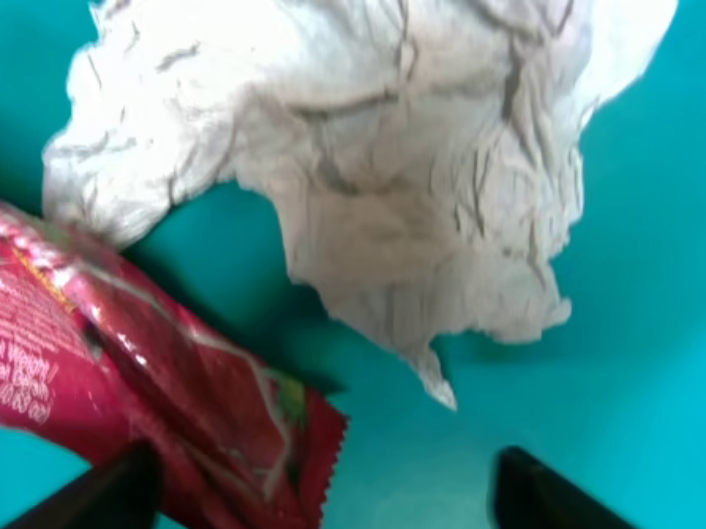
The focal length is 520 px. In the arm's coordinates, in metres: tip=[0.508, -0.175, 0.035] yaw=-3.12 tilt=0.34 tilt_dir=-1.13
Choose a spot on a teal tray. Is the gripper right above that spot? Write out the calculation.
Teal tray: at (665, 397)
Going straight down, the gripper lands at: (344, 401)
Error right in the picture ≈ 0.074 m
Error up in the picture ≈ 0.005 m
Picture right, in the arm's axes = (cos(yaw), sin(yaw)) = (cos(-3.12), sin(-3.12)) = (-1.000, -0.022)
Picture up, in the arm's axes = (-sin(yaw), cos(yaw)) = (0.022, -1.000)
Move = error right × picture right + error up × picture up = 0.074 × (-1.000, -0.022) + 0.005 × (0.022, -1.000) = (-0.074, -0.007) m
Target = tip + move = (0.508, -0.175) + (-0.074, -0.007) = (0.434, -0.182) m
Length of the move = √((-0.074)² + (-0.007)²) = 0.074 m
Lined up (within 0.02 m)? 0.074 ≥ 0.02, so no
